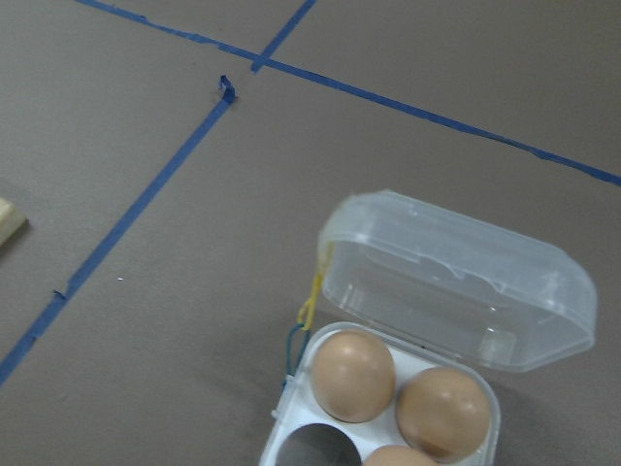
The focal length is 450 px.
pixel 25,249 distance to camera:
310 mm
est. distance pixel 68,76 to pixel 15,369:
265 mm
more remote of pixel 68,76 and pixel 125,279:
Pixel 68,76
